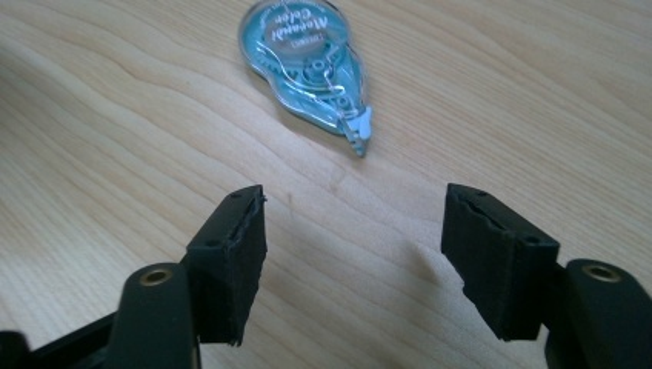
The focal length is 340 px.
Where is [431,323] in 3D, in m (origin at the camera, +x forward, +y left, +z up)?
(0.107, -0.034, -0.045)

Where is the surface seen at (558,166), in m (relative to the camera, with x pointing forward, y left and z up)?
(0.135, -0.095, 0.007)

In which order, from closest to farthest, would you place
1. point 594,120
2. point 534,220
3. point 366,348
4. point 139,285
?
point 139,285
point 366,348
point 534,220
point 594,120

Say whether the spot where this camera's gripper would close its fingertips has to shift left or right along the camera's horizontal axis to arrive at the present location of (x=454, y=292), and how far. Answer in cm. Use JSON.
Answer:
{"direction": "right", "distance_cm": 3.4}

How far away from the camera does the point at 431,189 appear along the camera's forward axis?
0.129 metres

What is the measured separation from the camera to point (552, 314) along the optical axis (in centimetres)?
6.7

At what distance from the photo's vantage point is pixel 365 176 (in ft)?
0.430

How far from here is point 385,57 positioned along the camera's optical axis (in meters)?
0.162

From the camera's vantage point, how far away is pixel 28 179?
0.128m

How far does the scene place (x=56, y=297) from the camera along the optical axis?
0.354ft

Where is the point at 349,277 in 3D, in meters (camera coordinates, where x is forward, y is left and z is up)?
(0.113, -0.008, -0.032)

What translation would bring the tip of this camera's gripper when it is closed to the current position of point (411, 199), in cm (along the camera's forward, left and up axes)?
(1.5, -2.4, 0.1)

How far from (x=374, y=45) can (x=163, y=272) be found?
0.473 ft

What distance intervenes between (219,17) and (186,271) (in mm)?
153

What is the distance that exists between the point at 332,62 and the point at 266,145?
0.148 ft

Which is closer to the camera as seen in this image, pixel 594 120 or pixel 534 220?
pixel 534 220

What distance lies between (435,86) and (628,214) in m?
0.090

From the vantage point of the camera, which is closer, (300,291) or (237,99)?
(300,291)

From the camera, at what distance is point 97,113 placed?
143mm

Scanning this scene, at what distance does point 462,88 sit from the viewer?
154 millimetres

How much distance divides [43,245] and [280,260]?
0.083 meters

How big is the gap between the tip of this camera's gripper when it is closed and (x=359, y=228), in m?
0.013

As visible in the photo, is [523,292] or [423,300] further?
[423,300]

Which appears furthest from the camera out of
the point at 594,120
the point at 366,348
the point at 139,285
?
the point at 594,120

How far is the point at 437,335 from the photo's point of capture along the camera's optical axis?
105mm

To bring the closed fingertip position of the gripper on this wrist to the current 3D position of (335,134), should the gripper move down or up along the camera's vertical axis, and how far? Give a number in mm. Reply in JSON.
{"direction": "up", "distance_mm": 27}

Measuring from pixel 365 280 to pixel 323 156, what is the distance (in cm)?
5.1
